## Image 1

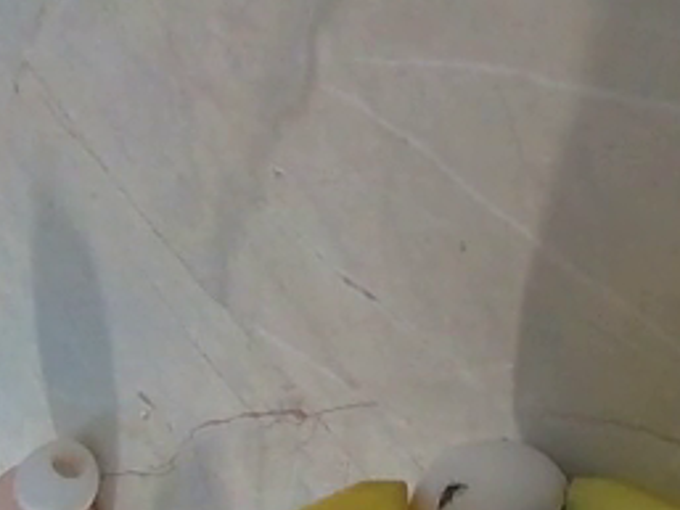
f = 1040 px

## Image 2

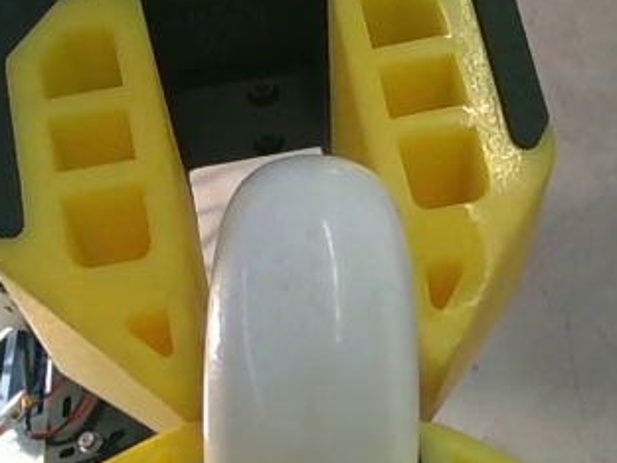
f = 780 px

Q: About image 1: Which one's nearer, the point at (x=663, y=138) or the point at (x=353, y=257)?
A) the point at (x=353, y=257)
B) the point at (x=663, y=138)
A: B) the point at (x=663, y=138)
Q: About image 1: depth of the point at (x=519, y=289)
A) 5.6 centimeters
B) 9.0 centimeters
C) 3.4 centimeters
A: B) 9.0 centimeters
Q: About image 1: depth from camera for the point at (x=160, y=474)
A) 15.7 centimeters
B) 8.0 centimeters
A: A) 15.7 centimeters
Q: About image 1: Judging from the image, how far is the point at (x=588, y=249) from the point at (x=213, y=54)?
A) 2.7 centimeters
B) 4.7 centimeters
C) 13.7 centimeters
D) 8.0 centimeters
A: B) 4.7 centimeters
